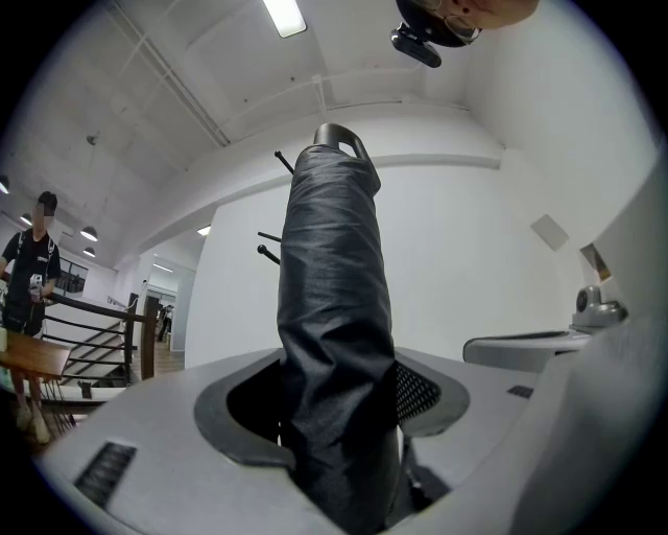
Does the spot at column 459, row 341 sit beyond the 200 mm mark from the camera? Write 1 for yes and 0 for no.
1

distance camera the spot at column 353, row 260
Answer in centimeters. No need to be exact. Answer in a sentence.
The estimated depth of the spot at column 353, row 260 from the camera is 9 cm.

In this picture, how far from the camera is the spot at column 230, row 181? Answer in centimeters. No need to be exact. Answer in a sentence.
In this image, the depth of the spot at column 230, row 181 is roughly 128 cm.

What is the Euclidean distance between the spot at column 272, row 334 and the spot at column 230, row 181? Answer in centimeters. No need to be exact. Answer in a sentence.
The distance from the spot at column 272, row 334 to the spot at column 230, row 181 is 150 cm.

